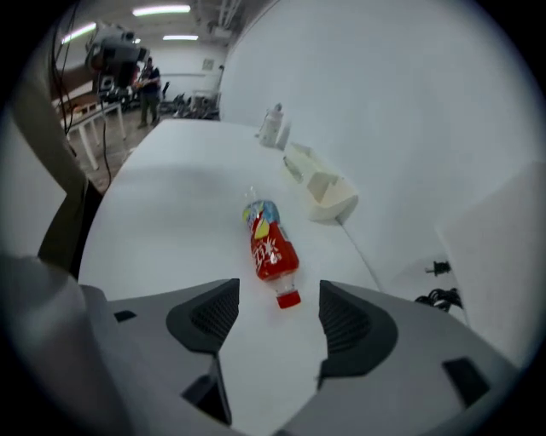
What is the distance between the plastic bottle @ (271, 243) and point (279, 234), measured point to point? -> 0.7 in
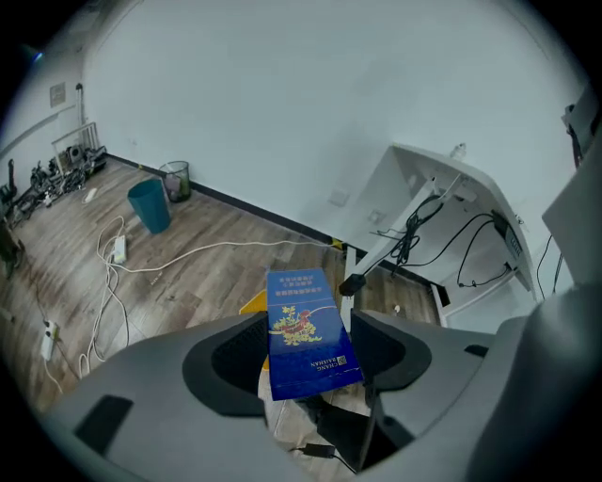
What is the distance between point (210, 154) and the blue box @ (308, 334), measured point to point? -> 48.3 in
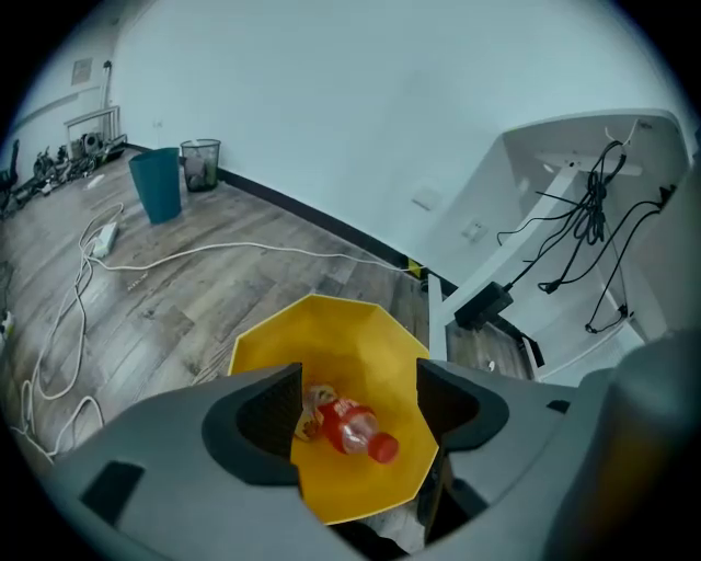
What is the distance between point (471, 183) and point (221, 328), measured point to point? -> 39.4 in
